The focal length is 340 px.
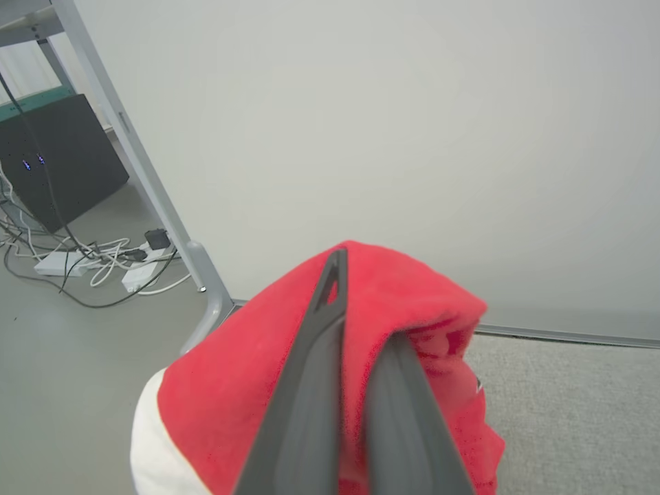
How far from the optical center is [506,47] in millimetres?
331

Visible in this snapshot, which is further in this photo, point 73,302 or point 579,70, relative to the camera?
point 73,302

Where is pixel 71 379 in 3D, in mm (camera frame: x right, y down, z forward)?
(-618, 318, 845)

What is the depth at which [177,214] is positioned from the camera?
0.71 metres

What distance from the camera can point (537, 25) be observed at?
0.31 m

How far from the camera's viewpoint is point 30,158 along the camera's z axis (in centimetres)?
132.5

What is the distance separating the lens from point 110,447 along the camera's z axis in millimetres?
683

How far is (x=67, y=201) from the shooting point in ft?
4.81

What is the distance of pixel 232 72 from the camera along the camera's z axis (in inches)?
18.23

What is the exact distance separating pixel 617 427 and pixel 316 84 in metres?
0.45

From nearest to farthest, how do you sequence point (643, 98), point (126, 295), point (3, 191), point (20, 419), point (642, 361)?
point (642, 361), point (643, 98), point (20, 419), point (126, 295), point (3, 191)

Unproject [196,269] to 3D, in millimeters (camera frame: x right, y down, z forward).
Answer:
(-305, 51, 802)

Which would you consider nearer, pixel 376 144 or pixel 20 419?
pixel 376 144

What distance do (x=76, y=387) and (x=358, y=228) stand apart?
77.9 cm

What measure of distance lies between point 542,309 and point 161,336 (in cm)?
85.5

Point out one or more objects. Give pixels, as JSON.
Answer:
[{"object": "bunched red-and-white garment", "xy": [229, 384]}]

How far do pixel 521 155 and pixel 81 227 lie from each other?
168.7 centimetres

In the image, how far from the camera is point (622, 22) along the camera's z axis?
0.922ft
